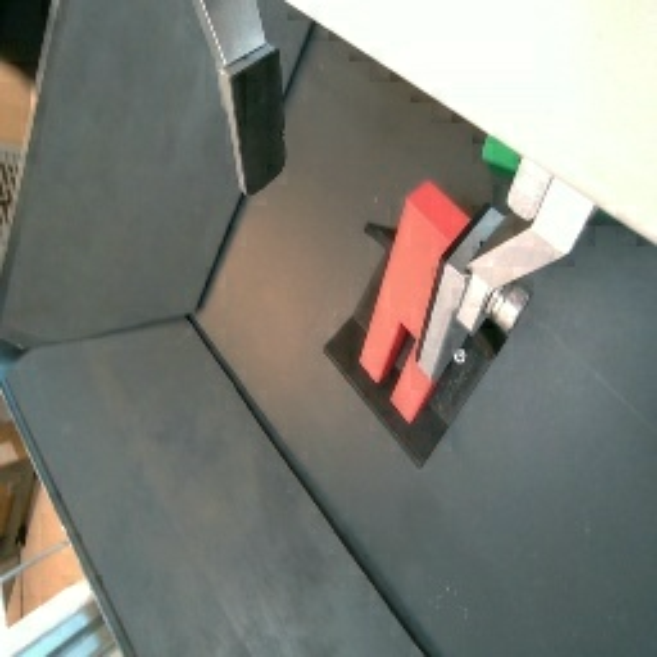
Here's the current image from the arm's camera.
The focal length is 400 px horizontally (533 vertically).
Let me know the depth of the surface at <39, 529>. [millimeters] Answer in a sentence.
In this image, the depth of the surface at <39, 529> is roughly 1308 mm.
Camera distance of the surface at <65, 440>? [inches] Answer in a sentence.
The distance between the lens and the surface at <65, 440> is 17.9 in.
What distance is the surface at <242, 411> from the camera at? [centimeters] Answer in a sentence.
The surface at <242, 411> appears at a camera distance of 46.9 cm.
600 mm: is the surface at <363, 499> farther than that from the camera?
no
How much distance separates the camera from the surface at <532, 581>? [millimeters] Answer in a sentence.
The distance between the lens and the surface at <532, 581> is 339 mm.
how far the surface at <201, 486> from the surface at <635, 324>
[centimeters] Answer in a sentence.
The real-world distance between the surface at <201, 486> and the surface at <635, 324> is approximately 41.2 cm.
